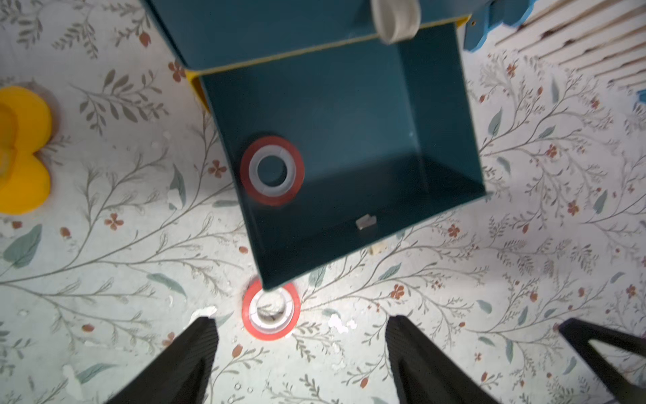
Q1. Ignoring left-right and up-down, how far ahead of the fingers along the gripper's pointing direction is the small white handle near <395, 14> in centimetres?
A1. 4.3 centimeters.

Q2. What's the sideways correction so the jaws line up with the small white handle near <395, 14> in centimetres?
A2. 3.4 centimeters right.

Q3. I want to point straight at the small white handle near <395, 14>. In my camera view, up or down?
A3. Up.

